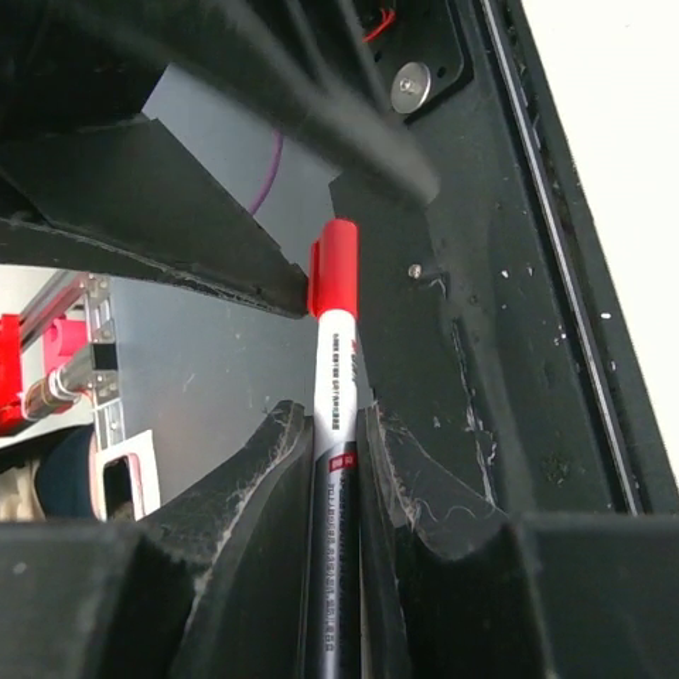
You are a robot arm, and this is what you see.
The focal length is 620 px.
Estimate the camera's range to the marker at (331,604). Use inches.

approximately 4.0 inches

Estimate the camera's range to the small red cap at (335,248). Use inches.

approximately 7.0 inches

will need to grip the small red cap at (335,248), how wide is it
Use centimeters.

approximately 1.4 centimeters

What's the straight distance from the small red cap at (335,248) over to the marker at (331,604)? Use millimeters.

approximately 103 millimeters

